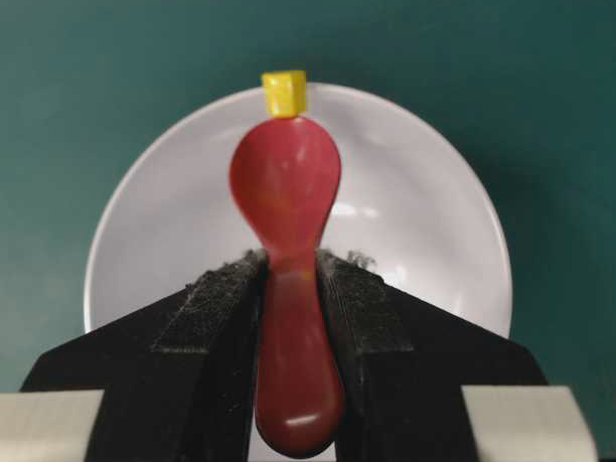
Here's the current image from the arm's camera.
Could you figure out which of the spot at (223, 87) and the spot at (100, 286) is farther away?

spot at (223, 87)

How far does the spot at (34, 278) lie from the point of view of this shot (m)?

0.319

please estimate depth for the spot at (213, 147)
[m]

0.262

